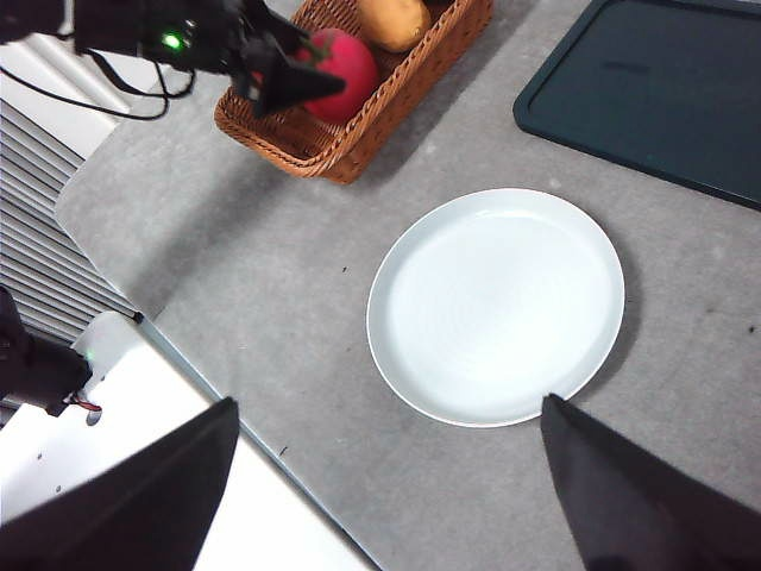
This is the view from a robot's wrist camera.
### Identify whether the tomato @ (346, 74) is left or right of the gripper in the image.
Left

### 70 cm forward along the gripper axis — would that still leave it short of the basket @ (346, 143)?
No

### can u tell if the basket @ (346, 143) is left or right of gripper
Left

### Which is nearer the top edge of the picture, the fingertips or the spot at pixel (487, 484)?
The fingertips

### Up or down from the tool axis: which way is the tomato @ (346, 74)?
Up

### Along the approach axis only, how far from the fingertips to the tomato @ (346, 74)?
41.4 cm

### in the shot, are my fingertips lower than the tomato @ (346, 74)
Yes

